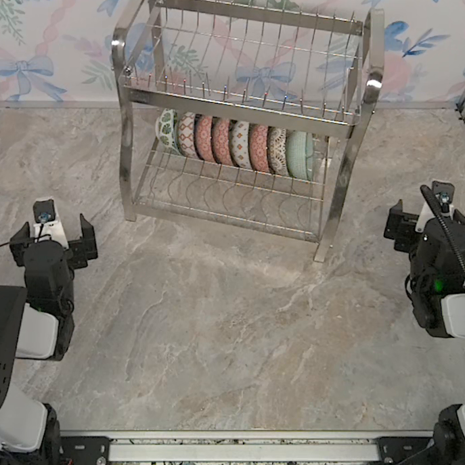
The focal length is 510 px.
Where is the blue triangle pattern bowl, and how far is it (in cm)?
(187, 140), 102.6 cm
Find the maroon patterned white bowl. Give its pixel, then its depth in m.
(277, 135), 1.007 m
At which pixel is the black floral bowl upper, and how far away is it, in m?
(258, 141), 1.001 m
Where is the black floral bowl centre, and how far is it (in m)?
(203, 129), 1.021 m
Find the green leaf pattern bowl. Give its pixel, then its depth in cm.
(166, 128), 102.6 cm
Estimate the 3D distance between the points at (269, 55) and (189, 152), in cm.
29.9
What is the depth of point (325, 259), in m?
0.963
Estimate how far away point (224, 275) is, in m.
0.954
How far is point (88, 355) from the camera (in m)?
0.858
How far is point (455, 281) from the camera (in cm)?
73.8
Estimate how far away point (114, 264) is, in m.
0.964
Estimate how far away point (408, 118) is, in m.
1.214
